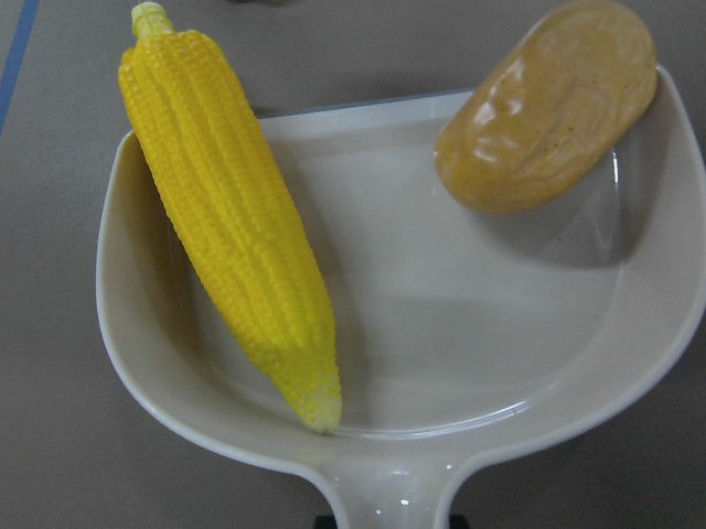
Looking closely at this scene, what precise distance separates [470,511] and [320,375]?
78 mm

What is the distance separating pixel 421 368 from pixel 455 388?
1.5cm

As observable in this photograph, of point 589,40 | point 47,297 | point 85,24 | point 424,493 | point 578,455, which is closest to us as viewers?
point 424,493

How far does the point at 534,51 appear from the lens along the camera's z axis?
177 millimetres

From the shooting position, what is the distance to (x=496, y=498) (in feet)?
0.645

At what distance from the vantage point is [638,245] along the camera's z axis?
210 millimetres

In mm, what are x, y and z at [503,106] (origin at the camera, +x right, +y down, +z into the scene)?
(53, -57, 181)

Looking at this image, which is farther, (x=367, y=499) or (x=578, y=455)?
(x=578, y=455)

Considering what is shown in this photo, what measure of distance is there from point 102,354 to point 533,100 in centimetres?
21.3

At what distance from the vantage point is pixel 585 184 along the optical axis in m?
0.226

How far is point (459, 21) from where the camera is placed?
0.261m

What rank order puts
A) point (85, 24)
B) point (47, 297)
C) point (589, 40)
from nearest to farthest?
point (589, 40), point (47, 297), point (85, 24)

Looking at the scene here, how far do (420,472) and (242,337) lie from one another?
0.081 m

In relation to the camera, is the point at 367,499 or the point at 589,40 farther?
the point at 589,40

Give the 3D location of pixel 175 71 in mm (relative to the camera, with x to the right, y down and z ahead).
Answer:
(-71, -78, 204)

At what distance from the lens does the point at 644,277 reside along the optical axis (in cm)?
20.0

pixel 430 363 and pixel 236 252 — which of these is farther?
pixel 430 363

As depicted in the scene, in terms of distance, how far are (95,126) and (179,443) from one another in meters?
0.174

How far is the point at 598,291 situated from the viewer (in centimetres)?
21.3

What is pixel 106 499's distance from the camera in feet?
0.719

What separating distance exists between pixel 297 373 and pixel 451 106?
0.145 metres

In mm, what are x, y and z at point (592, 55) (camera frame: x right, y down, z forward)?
(82, -72, 175)

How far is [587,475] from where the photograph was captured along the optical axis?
0.195 meters
